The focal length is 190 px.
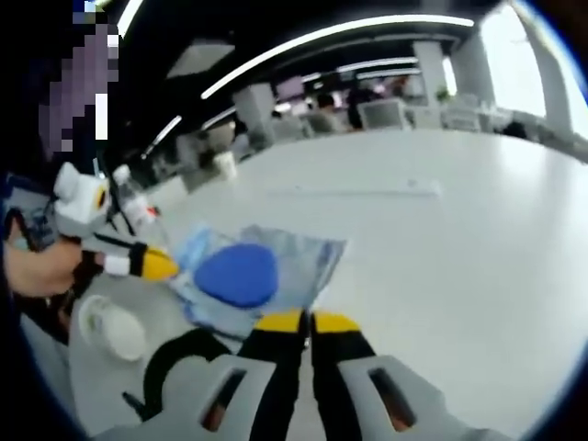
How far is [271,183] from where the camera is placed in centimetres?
43.4

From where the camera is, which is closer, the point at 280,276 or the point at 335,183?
the point at 280,276

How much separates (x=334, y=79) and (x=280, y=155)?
8.894 ft

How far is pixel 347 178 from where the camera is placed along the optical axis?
33.8 centimetres

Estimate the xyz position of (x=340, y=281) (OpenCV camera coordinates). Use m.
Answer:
(0.032, 0.048, 0.156)

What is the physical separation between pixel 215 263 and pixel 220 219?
0.162 metres

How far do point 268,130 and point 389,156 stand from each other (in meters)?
2.582

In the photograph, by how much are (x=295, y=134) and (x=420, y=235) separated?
2.917m

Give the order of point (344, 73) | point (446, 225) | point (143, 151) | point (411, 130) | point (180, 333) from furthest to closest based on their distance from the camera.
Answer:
point (143, 151)
point (344, 73)
point (411, 130)
point (446, 225)
point (180, 333)

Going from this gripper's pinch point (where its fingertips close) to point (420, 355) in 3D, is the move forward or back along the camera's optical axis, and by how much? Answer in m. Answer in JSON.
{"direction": "back", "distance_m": 0.044}

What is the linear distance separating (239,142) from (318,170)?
2.580 meters

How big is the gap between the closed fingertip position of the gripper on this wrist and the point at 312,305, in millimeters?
10

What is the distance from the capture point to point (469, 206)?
0.177 m

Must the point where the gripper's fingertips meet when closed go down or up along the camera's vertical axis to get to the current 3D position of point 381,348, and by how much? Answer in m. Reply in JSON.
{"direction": "down", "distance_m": 0.023}

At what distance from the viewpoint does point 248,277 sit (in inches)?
6.71

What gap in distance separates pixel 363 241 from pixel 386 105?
6.399ft

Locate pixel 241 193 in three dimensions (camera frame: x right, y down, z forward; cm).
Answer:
(-14.6, -7.4, 44.4)

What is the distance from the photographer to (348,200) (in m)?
0.269

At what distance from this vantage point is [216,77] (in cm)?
303.3

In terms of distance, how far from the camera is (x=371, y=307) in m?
0.127

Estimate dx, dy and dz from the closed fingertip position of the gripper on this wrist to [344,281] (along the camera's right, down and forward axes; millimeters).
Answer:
(24, -8, 27)

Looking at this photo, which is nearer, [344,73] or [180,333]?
[180,333]

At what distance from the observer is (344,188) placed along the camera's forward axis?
306mm

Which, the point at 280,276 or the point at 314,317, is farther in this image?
the point at 280,276

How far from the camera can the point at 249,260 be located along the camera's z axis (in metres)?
0.191

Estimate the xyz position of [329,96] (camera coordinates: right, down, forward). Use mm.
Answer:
(320, -1526, 1958)

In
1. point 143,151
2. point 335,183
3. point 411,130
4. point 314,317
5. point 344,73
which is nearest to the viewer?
point 314,317
